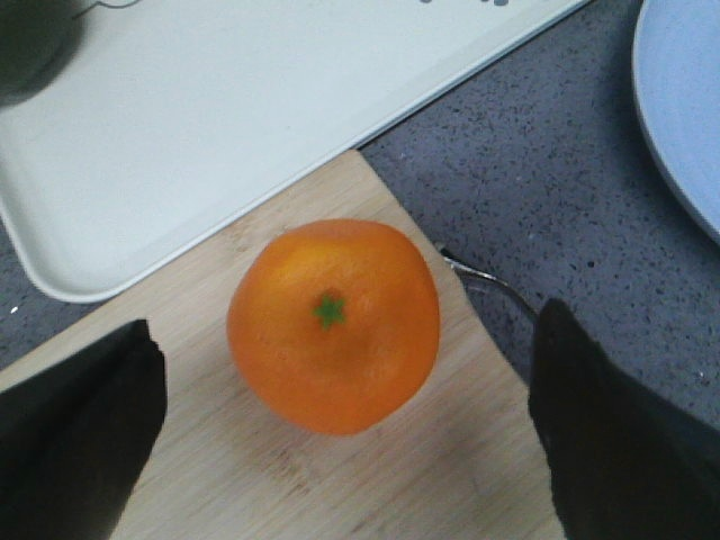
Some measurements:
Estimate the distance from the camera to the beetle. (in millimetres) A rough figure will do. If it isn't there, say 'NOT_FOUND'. NOT_FOUND
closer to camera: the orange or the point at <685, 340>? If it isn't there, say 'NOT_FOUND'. orange
